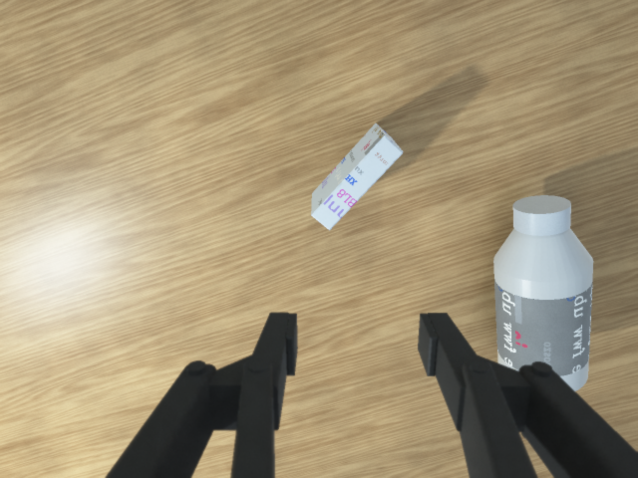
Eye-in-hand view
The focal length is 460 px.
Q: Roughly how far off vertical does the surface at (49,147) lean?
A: 90 degrees
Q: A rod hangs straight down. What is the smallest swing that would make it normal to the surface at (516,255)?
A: 67 degrees
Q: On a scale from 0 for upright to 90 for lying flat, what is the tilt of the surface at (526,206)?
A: 0 degrees
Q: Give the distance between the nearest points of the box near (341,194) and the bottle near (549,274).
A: 8 cm
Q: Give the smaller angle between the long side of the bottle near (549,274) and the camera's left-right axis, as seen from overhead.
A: 80 degrees
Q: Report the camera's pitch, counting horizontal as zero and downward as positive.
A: 68 degrees
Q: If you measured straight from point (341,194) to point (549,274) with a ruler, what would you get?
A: 12 cm
